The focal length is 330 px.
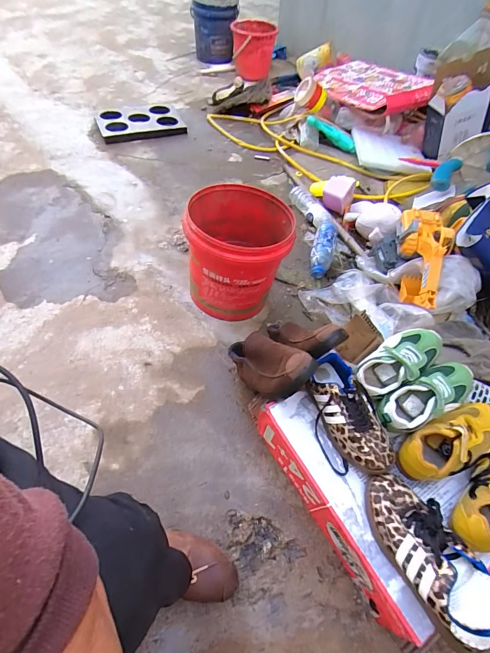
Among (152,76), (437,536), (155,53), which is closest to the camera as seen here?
(437,536)

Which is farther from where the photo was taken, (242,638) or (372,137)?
(372,137)

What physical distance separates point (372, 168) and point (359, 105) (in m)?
0.314

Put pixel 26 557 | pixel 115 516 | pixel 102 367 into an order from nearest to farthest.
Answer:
pixel 26 557
pixel 115 516
pixel 102 367

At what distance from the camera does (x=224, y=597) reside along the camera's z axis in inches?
22.09

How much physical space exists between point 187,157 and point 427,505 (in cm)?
137.6

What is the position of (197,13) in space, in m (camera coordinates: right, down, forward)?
(-0.263, -1.745, 1.861)

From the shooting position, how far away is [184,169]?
1.309 metres

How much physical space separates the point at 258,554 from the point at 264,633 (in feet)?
0.354

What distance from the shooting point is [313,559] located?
2.016ft

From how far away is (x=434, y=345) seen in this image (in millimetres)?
628

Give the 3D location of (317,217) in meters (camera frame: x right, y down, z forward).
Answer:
(0.248, -0.371, 1.133)

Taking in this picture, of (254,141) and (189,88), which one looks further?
(189,88)

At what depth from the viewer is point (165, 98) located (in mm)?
1791

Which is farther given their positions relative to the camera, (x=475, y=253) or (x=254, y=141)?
(x=254, y=141)

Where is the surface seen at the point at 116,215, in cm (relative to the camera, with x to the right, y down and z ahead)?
(-43.4, -37.4, 112.5)

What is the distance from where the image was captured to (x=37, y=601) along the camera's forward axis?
174 mm

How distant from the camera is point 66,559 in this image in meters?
0.197

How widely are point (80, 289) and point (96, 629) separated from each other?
86.1 centimetres

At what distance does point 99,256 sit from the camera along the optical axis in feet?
3.318

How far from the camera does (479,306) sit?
37.88 inches

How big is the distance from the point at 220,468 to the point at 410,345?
453 millimetres

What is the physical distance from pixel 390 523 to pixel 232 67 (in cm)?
242.8
